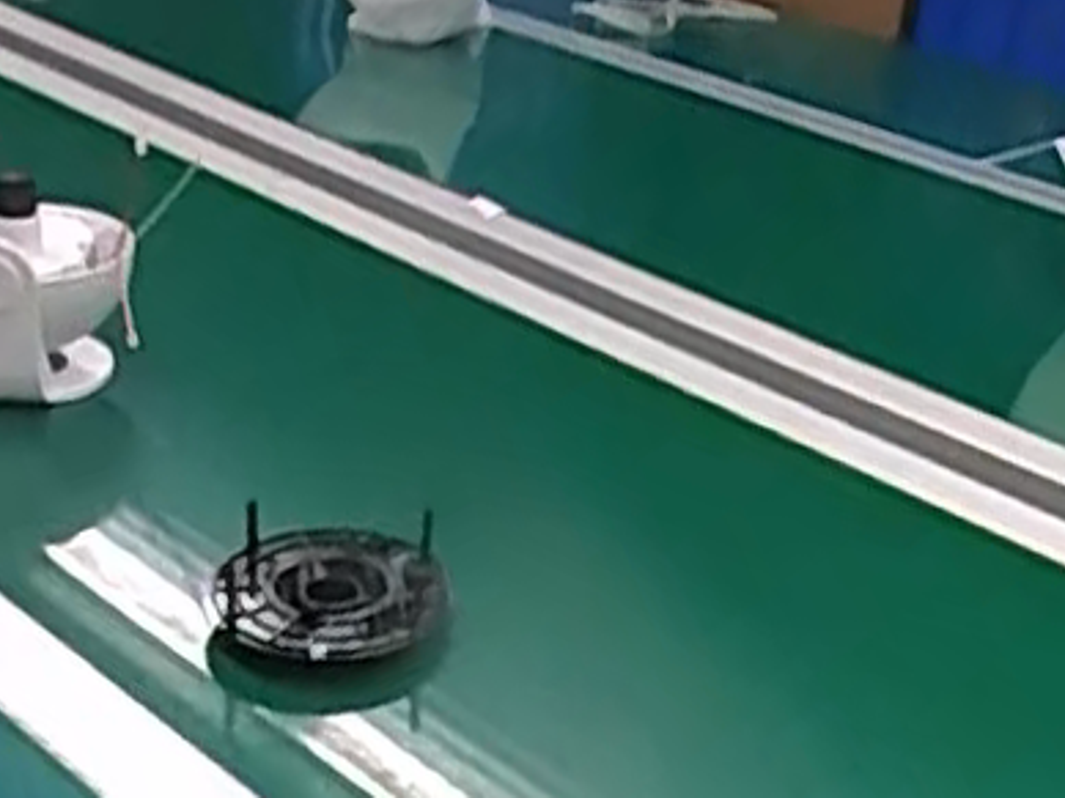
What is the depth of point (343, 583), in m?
0.759
